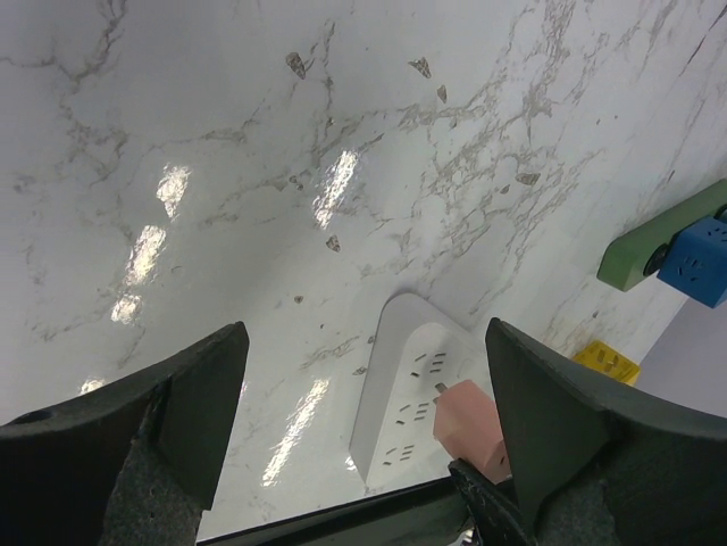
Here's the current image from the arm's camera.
**What is the distance that the fingertips are from the white plastic power strip near (423, 349)? Use centimetres. Tell me briefly.**
12.0 centimeters from the fingertips.

**From the wrist camera view, is the green socket strip near (621, 270) on the gripper's left side? Write 1 for yes and 0 for no.**
0

**Check whether the small pink plug lies right of the TCP. Write 1 for yes and 0 for no.**
1

**In this picture, how far from the camera is the small pink plug? Use centimetres. Answer in a sentence.**
The camera is 23.4 centimeters from the small pink plug.

